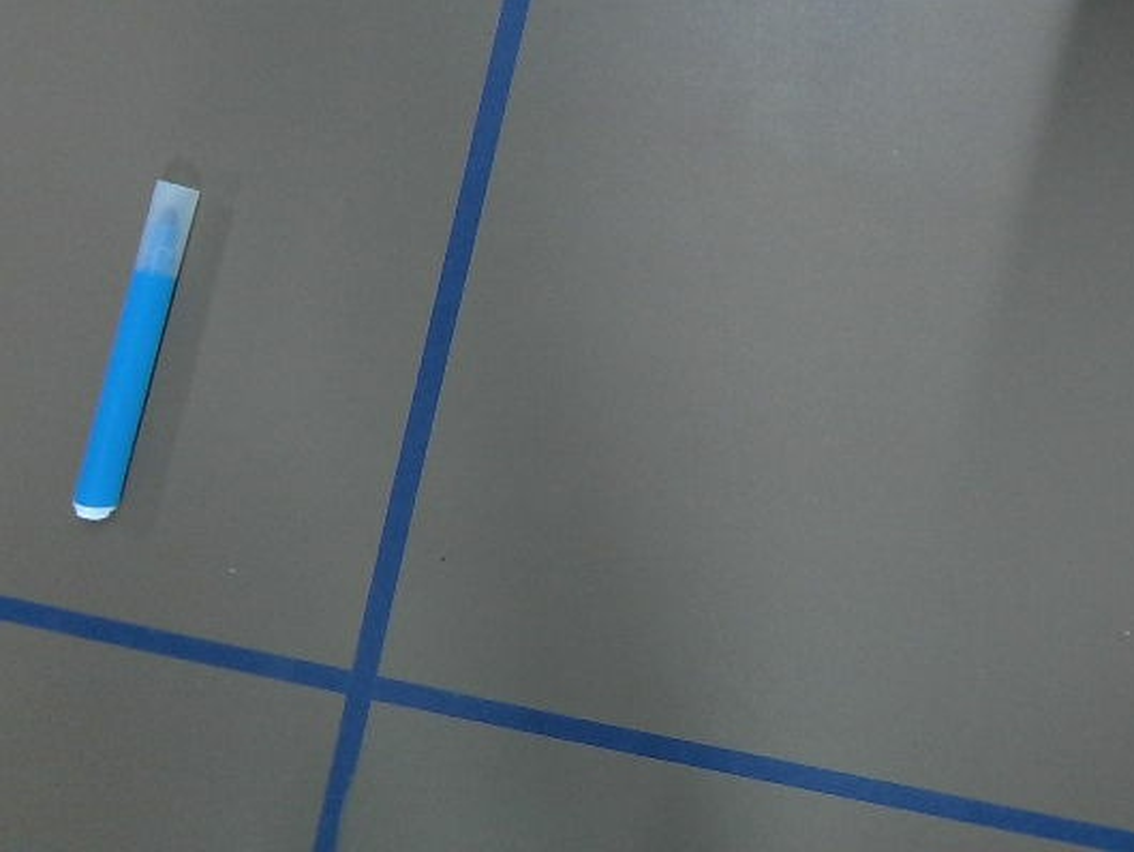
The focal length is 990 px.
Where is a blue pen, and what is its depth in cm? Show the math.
Position in the image: (135, 362)
Edge pixels: (90, 521), (179, 184)
Span in pixels = √((179 - 90)² + (521 - 184)²) = 349 px
Actual span ≈ 13.4 cm
Distance = focal length × actual span / span in pixels = 990 × 13.4 / 349 = 38.0 cm
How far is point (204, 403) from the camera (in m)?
0.389
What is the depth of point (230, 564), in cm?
39.2
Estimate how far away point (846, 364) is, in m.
0.393
